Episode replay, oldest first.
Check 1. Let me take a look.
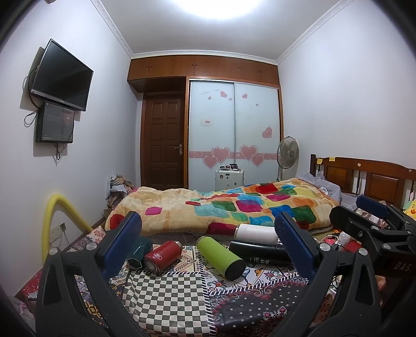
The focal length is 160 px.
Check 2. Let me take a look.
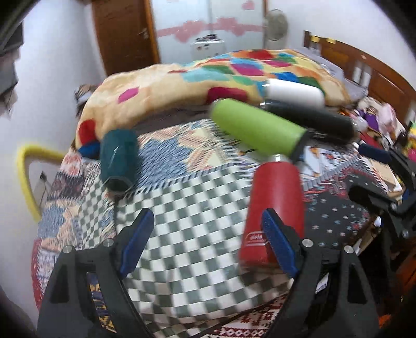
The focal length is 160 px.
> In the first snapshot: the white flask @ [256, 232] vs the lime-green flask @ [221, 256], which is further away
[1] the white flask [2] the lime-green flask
1
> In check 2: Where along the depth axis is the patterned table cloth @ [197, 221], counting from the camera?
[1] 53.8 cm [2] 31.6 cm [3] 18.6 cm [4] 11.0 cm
3
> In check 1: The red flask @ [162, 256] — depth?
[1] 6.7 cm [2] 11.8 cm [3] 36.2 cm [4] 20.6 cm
3
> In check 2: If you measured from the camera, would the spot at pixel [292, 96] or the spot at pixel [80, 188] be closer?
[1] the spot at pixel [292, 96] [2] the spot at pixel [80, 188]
1
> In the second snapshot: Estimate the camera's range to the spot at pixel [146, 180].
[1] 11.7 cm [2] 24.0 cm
2
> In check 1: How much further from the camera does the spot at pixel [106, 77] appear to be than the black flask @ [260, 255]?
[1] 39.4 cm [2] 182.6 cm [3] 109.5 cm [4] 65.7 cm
3
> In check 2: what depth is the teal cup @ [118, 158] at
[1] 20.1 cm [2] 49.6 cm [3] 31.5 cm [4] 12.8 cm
1
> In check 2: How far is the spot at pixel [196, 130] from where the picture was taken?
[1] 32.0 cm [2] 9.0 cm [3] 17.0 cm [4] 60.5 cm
1
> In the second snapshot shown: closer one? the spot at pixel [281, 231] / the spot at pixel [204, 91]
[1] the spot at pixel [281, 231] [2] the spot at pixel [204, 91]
1
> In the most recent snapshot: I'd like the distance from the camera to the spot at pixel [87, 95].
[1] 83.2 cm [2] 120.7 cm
2
